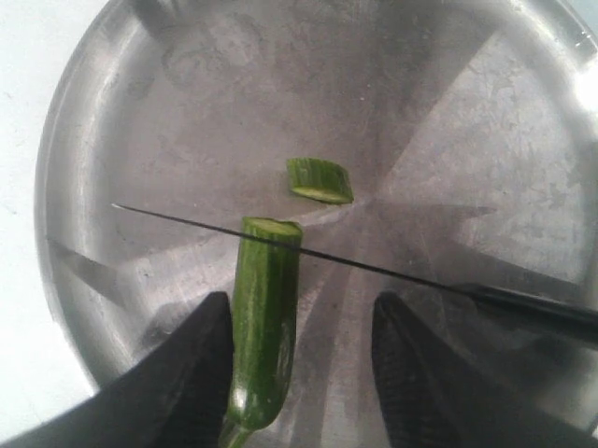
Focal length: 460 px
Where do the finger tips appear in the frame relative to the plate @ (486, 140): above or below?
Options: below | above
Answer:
below
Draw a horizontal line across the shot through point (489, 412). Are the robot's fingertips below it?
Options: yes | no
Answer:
no
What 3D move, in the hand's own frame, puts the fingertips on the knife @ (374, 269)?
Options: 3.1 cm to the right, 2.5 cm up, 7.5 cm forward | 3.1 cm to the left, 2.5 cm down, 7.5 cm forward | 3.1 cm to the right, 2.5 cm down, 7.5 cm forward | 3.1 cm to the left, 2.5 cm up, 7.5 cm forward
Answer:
3.1 cm to the right, 2.5 cm down, 7.5 cm forward
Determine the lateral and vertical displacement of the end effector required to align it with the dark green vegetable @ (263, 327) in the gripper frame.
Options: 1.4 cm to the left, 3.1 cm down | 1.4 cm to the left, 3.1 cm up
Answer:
1.4 cm to the left, 3.1 cm down
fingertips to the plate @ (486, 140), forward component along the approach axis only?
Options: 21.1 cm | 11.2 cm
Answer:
11.2 cm
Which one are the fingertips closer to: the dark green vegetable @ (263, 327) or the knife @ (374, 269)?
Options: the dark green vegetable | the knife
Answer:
the dark green vegetable
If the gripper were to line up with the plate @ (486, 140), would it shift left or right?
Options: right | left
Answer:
right
